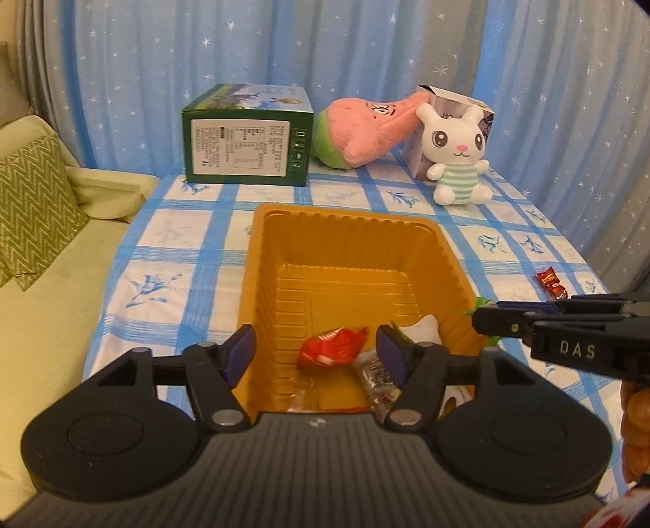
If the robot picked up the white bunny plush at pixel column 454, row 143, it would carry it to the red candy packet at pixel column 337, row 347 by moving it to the left in the frame.
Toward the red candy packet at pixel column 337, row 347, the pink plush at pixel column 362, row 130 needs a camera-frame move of 6.2 cm left, 29.4 cm down and 24.9 cm back.
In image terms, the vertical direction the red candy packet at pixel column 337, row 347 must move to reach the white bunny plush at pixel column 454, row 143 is up.
